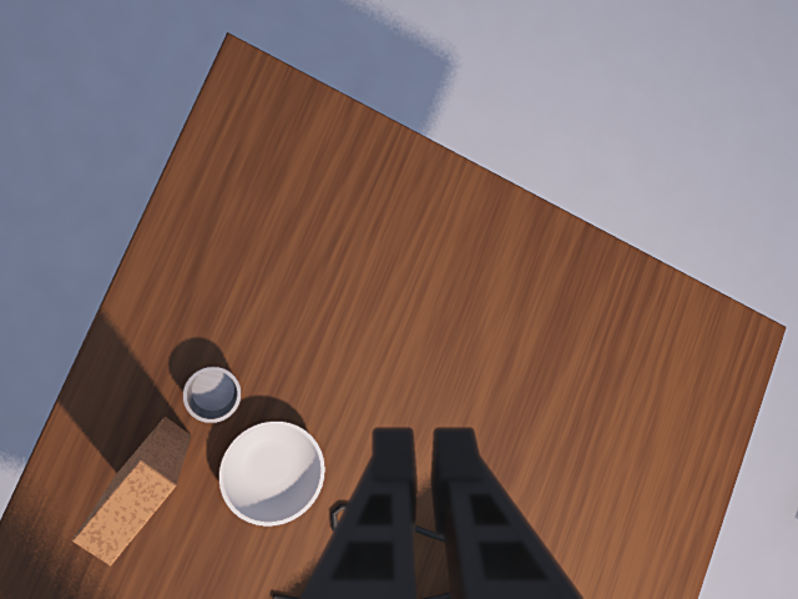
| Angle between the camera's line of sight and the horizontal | 73° |
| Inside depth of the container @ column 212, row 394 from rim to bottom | 0.023 meters |
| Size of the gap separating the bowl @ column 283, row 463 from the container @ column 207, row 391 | 0.018 meters |
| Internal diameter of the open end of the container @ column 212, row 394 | 0.038 meters |
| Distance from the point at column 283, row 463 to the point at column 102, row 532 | 0.169 meters |
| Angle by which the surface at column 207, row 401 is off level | 1° |
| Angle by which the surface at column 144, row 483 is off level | 0° |
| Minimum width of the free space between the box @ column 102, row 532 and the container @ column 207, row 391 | 0.018 meters |
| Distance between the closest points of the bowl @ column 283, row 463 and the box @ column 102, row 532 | 0.029 meters |
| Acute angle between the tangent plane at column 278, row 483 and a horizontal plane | 1° |
